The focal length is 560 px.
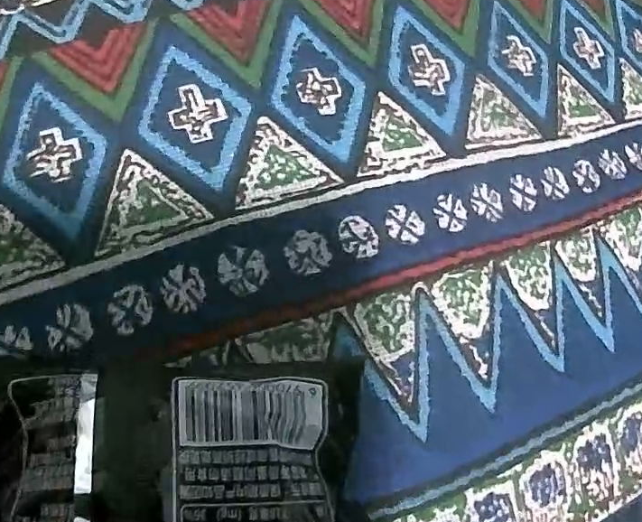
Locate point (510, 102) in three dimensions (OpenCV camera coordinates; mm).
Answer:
(51, -42, 136)

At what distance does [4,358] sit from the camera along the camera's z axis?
3.44 inches

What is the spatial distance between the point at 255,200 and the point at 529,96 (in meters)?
0.083

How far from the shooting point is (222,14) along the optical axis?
0.113m

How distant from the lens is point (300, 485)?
0.089 metres

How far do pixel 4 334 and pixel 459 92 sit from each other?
11.5cm

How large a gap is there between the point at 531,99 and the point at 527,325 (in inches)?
2.36

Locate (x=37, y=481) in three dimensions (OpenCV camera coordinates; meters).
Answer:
(-0.046, 0.036, 0.079)

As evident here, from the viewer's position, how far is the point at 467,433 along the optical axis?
4.28 inches

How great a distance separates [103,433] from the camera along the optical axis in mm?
84

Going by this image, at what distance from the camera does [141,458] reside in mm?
84

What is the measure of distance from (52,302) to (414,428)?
0.074 m

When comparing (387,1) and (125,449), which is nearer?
(125,449)

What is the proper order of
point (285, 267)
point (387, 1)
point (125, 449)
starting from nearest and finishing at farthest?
point (125, 449)
point (285, 267)
point (387, 1)

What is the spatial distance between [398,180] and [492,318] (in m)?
0.035

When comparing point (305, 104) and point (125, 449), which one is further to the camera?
point (305, 104)

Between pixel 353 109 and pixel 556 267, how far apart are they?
0.059m

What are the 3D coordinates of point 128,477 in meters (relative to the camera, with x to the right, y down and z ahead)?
(-0.030, 0.035, 0.081)

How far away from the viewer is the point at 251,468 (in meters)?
0.088

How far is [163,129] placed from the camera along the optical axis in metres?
0.107

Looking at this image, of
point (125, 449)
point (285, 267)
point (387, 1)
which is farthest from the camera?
point (387, 1)

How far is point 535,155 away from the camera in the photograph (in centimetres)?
13.4
